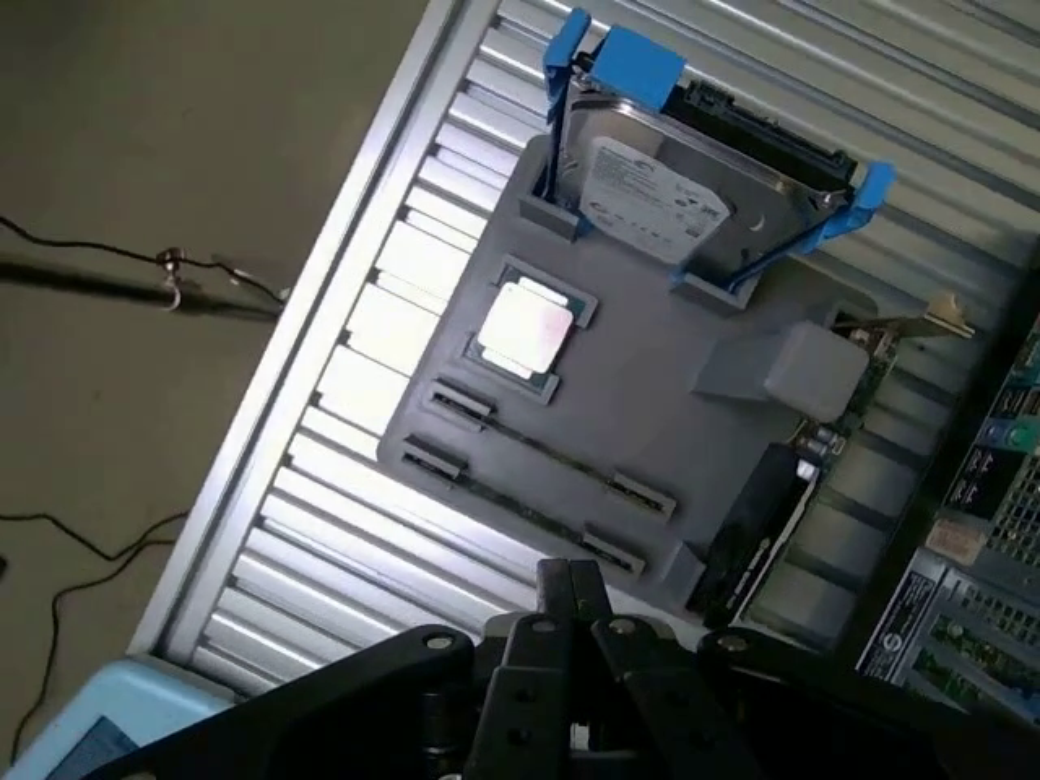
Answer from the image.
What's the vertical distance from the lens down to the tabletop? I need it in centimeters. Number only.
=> 36.9
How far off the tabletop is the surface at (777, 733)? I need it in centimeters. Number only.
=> 27.4
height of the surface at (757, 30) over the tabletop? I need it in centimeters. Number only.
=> 0.0
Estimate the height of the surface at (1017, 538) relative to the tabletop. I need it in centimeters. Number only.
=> 7.3
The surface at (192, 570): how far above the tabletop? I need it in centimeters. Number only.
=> 0.0
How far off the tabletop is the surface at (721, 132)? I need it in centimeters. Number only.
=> 15.7
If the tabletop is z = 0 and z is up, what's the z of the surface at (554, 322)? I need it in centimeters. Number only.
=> 2.3
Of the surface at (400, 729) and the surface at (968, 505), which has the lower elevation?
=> surface at (968, 505)
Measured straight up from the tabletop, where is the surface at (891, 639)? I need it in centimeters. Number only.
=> 1.8
